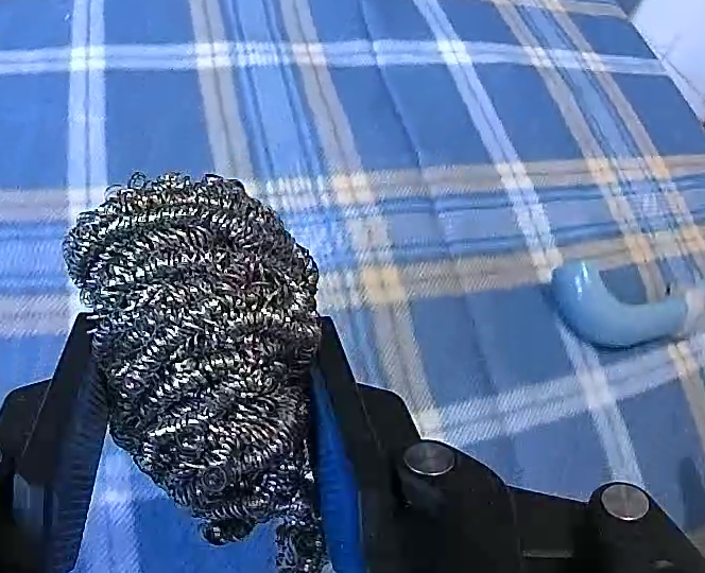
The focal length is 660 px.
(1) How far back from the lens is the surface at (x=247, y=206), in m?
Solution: Around 0.114 m.
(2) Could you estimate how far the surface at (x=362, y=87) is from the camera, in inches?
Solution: Around 9.7 in.
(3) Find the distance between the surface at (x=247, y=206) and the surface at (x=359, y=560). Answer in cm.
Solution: Around 6.5 cm.
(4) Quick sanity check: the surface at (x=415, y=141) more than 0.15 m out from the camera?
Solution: Yes.
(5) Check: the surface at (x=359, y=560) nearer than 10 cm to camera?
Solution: Yes.
